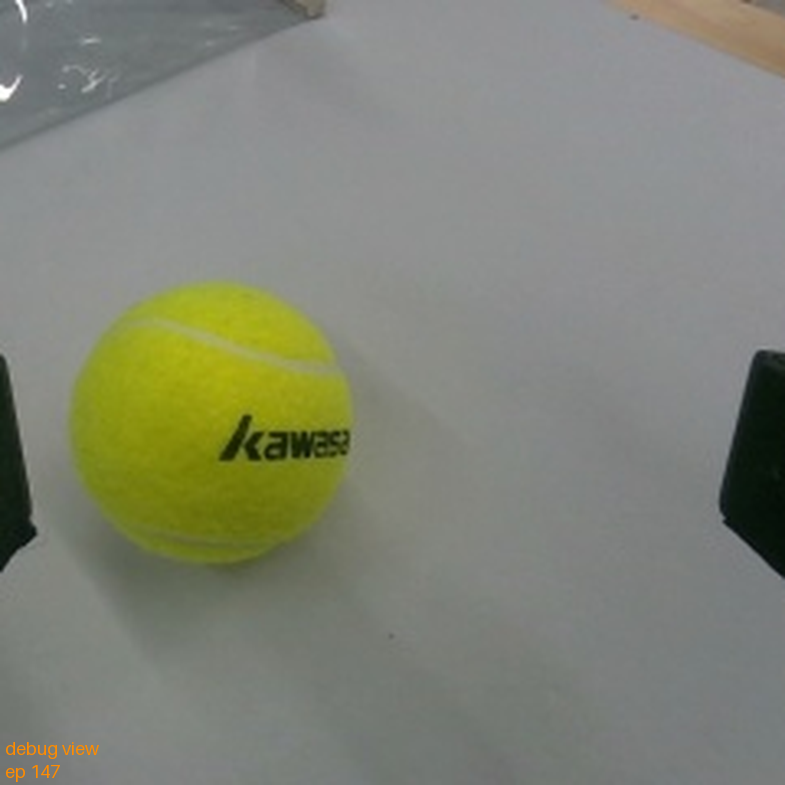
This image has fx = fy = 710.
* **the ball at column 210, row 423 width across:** 0.06 metres
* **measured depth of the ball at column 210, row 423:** 0.14 metres
